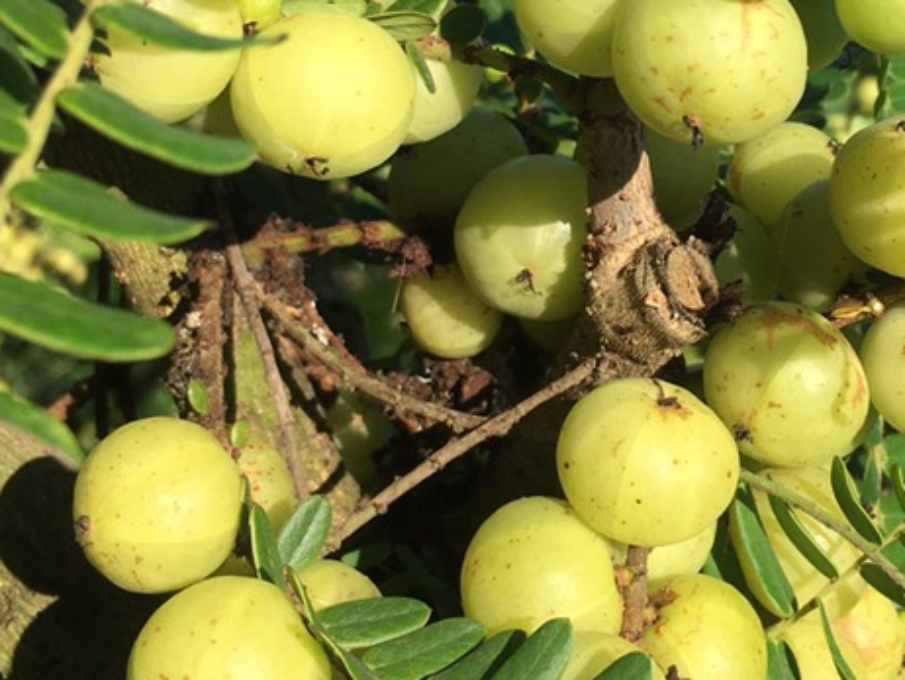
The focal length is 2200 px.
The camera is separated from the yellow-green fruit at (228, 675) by 234 millimeters.
